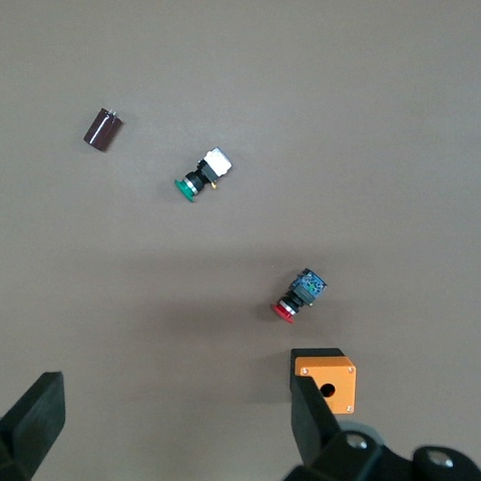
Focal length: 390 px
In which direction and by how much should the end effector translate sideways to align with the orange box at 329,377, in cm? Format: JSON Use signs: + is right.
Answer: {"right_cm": 18.3}
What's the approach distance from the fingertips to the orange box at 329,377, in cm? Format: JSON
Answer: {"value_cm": 35.1}
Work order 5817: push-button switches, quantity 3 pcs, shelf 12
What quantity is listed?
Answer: 3 pcs
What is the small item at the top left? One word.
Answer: Capacitor
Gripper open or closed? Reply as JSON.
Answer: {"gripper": "open"}
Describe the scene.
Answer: A plain grey surface holds a few small electrical parts: a dark brown cylinder and two push buttons, one green and one red. Black gripper fingers reach in from the bottom, near an orange and black block.
